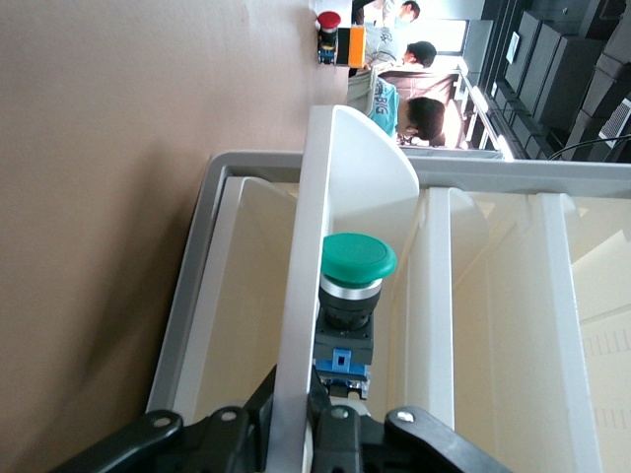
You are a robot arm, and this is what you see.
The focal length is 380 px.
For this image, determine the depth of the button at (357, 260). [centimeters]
18.1 centimeters
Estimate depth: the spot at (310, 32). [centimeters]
57.9 centimeters
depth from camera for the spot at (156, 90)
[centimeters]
19.0 centimeters
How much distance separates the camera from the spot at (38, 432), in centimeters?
13.7 centimeters
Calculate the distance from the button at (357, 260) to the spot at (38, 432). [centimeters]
14.0 centimeters
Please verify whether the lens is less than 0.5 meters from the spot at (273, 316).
yes
